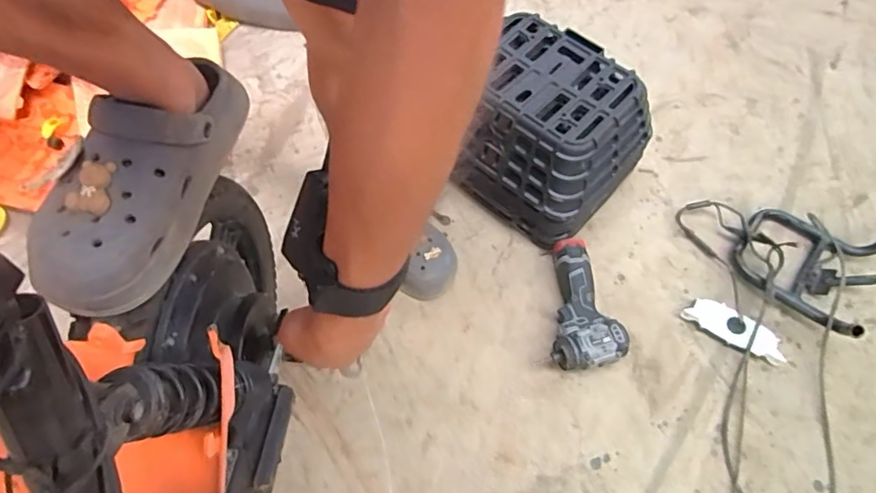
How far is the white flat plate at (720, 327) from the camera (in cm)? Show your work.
Edge pixels: (689, 305), (786, 360)
Actual size ≈ 16.9 cm
Size in the image = √((786 - 689)² + (360 - 305)²) = 112 px
Focal length ≈ 540 px
Distance from the camera = focal length × actual size / size in the image = 540 × 16.9 / 112 = 81.5 cm
